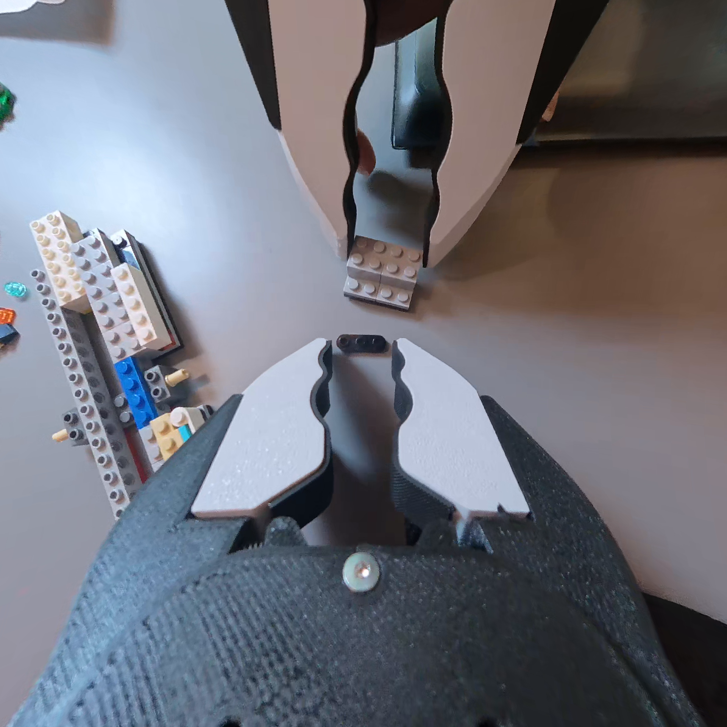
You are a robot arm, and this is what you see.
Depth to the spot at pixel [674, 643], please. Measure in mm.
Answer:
Approximately 111 millimetres.
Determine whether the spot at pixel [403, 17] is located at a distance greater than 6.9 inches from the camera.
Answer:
No
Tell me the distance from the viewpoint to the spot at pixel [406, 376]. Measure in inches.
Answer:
Roughly 4.1 inches from the viewpoint.
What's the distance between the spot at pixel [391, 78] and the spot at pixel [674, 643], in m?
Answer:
0.284 metres
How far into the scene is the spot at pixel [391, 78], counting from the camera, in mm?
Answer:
Maybe 170 millimetres.
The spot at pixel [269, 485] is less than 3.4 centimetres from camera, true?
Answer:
No
